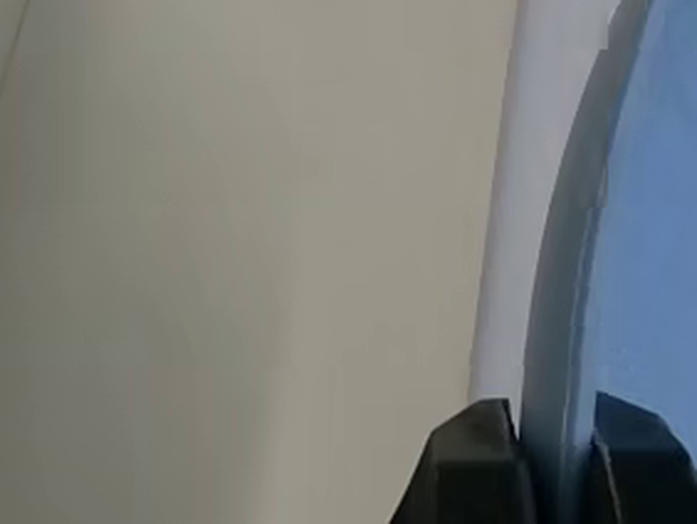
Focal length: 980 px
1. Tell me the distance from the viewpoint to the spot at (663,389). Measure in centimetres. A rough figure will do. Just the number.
11
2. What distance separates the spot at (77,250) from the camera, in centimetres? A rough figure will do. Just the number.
32
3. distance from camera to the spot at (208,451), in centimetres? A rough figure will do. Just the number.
37
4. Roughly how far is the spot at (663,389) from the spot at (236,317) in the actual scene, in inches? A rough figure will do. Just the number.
11
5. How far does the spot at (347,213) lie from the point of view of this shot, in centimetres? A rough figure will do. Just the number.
46
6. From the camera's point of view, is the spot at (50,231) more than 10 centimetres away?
yes
